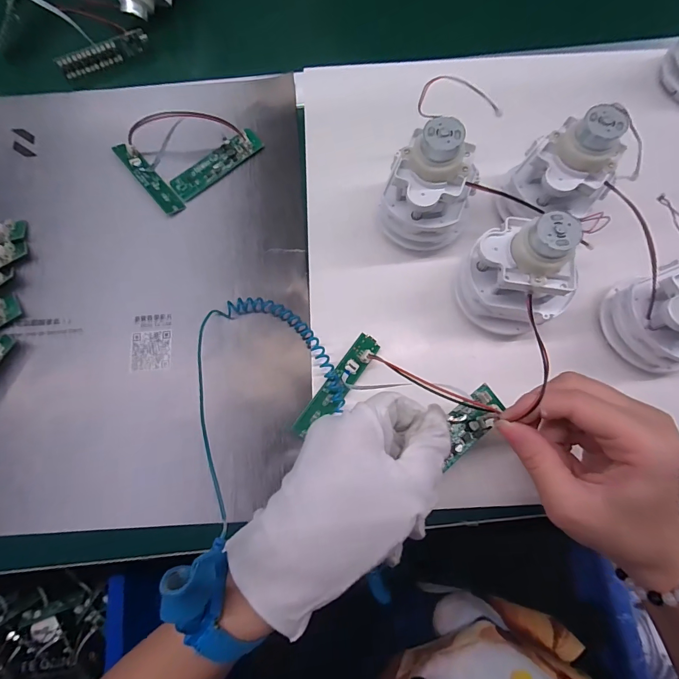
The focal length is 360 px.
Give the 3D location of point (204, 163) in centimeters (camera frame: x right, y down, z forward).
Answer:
(-11.3, -14.7, 30.1)

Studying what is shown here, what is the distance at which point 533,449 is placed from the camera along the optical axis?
187 millimetres

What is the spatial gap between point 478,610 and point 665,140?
0.429 meters

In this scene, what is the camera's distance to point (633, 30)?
0.676 meters

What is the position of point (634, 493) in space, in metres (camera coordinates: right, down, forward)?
(0.133, 0.069, 0.162)

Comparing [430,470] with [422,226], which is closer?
[430,470]

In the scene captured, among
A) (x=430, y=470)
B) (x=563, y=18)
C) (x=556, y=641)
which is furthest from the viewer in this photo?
(x=563, y=18)

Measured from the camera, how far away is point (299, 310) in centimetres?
26.9

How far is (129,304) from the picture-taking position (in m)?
0.275

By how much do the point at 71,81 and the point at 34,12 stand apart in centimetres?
8.3

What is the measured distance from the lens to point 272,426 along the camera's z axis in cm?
25.0

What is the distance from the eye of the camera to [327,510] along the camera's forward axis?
0.158 m

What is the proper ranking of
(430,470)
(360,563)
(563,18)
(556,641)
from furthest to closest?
(563,18)
(556,641)
(430,470)
(360,563)

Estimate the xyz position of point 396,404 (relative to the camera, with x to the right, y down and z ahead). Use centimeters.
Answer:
(3.1, 3.5, 19.6)

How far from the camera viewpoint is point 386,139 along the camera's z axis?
1.009 feet

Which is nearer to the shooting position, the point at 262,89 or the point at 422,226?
the point at 422,226

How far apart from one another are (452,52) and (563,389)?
1.032 metres

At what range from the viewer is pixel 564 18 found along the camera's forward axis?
739mm

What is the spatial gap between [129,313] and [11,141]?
0.209 meters

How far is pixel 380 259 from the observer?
11.30 inches

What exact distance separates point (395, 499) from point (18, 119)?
1.458ft

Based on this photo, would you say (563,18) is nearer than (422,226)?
No

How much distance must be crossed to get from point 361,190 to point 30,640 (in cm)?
69.9
